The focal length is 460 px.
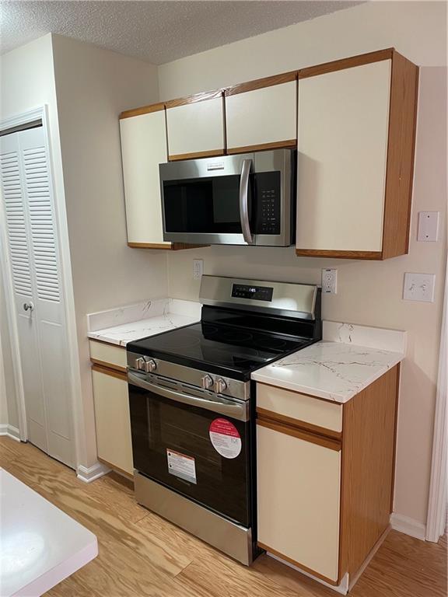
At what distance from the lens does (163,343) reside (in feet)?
7.38

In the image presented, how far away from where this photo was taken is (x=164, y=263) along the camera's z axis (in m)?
2.99

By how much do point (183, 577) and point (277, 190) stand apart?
1.69 m

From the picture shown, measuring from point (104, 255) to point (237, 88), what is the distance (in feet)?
3.83

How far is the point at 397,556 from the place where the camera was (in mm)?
2029

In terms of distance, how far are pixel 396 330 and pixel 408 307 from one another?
0.12 metres

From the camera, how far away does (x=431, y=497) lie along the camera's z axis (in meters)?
2.08

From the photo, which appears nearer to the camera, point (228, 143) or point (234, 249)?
point (228, 143)

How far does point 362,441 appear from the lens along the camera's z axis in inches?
71.1

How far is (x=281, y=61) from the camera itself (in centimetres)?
224

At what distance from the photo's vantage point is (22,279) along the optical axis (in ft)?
9.34

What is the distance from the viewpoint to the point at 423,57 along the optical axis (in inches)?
72.7

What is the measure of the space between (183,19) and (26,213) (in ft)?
4.47

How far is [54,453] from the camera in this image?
288cm

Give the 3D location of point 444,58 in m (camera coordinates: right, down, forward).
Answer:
(0.87, -0.94, 1.81)

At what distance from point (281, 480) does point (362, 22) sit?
1.94 m

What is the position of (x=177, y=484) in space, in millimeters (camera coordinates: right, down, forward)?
(-220, 888, 2186)

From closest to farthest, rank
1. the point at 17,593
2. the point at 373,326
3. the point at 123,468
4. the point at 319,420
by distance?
the point at 17,593 < the point at 319,420 < the point at 373,326 < the point at 123,468

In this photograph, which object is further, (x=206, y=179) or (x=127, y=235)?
(x=127, y=235)

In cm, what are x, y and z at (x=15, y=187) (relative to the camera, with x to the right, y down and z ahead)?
(-123, -65, 271)

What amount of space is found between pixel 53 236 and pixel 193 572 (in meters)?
1.80

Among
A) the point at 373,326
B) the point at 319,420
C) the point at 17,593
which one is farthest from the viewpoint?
the point at 373,326
